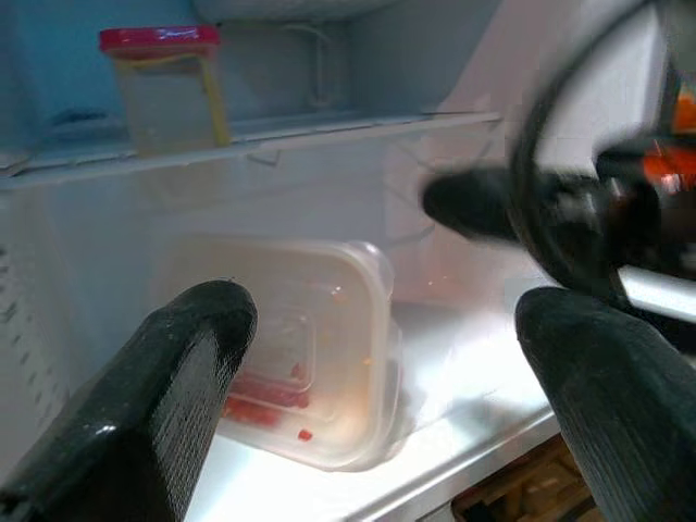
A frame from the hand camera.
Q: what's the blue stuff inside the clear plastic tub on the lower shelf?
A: it's red, not blue
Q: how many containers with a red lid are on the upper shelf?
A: just one
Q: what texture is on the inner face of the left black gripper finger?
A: a fine ridged, mesh-like texture
Q: If I drew a straight line from the container @ (x=310, y=347) to the spot at (x=418, y=115), how long would it be in inches? Just the number.
A: 9.2
Q: Does the container @ (x=310, y=347) or the spot at (x=645, y=201) sit farther from the camera?
A: container @ (x=310, y=347)
Q: Would you say the spot at (x=418, y=115) lies more than 40 inches from where the camera is?
A: No.
Q: What is the depth value of the spot at (x=9, y=77) in inches? Just the number.
A: 14.1
